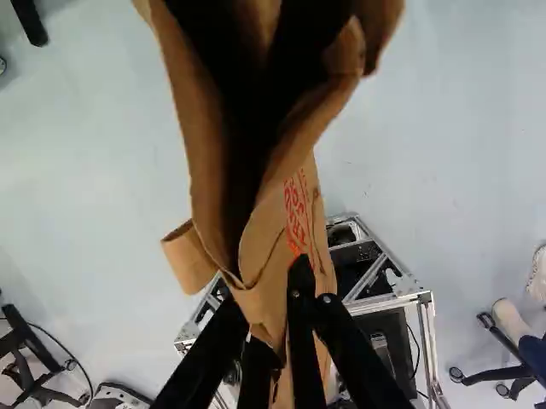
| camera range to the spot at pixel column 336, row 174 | 34.6 inches |
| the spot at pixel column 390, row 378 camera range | 3.3 inches |
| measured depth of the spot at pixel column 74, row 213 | 40.8 inches |
